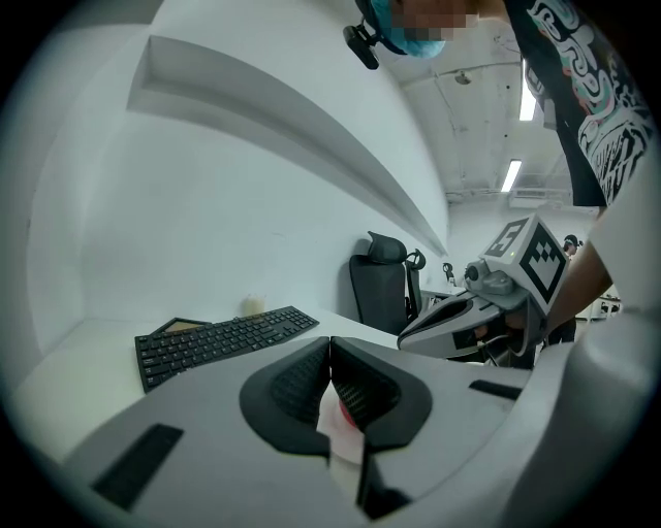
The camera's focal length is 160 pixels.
Depth of point (x=434, y=195) minus depth of point (x=450, y=308)? ~1609 mm
If I'm looking through this camera, how far away is point (x=218, y=167)? ~378 mm
camera distance: point (x=443, y=243) less than point (x=470, y=277)? no
From the camera's point of view, is point (x=231, y=161) or point (x=293, y=186) farther away? point (x=293, y=186)
How far is point (x=470, y=277) located from point (x=443, y=243)? ~2972 mm
What's the distance between point (x=450, y=308) and point (x=218, y=167)? ~640 mm
Between point (x=434, y=195) and point (x=231, y=161), how far is it? ~2237 mm
